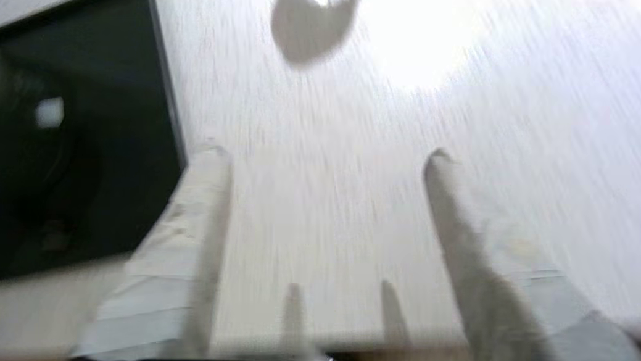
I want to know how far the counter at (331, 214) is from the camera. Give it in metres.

About 0.299 metres from the camera.

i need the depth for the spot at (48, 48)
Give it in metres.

About 0.351 metres.

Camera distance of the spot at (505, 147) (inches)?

Somewhere near 11.0 inches.

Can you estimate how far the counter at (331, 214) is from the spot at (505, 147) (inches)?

Straight line: 5.1 inches.

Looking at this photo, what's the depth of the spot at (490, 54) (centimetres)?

I'd estimate 28.2 centimetres.

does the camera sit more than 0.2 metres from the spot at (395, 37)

Yes.

